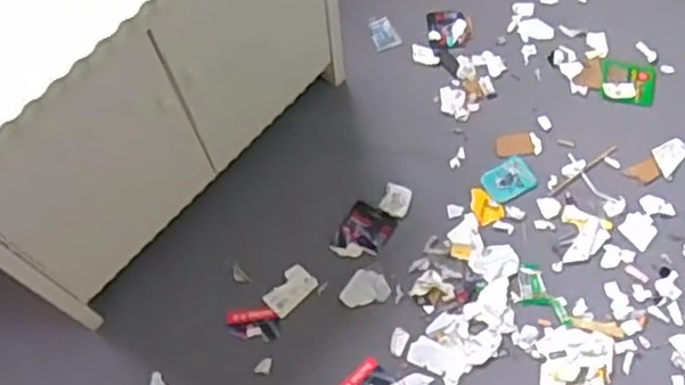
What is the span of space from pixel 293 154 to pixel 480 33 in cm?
52.6

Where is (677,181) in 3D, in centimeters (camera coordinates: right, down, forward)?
(70.7, -2.3, 152.5)

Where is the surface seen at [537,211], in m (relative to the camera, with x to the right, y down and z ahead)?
(0.402, 0.039, 1.501)

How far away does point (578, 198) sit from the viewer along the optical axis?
60.21 inches

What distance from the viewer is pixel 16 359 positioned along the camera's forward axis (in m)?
1.45

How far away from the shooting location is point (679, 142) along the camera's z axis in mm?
1548

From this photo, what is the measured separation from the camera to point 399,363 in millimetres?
1391

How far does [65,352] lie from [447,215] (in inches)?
31.18

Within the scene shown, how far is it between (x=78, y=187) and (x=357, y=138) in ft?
2.02

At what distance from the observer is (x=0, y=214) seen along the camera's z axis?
1059 mm

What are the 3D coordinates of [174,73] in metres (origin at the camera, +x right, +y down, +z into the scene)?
(-0.258, -0.183, 1.160)

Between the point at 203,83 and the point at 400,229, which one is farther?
the point at 400,229

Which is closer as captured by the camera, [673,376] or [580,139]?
[673,376]

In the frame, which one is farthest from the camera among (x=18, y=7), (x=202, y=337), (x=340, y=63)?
(x=340, y=63)

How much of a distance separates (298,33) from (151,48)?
386 mm

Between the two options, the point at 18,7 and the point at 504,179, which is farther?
the point at 504,179

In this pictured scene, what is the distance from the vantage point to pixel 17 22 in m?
0.99

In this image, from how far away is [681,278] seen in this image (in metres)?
1.43

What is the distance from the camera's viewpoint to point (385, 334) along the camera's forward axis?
4.667ft

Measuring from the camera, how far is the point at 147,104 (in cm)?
116.6

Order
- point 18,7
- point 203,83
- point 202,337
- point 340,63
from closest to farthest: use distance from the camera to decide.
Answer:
point 18,7, point 203,83, point 202,337, point 340,63

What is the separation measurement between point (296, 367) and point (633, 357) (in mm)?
644

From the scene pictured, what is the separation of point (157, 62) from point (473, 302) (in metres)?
0.74
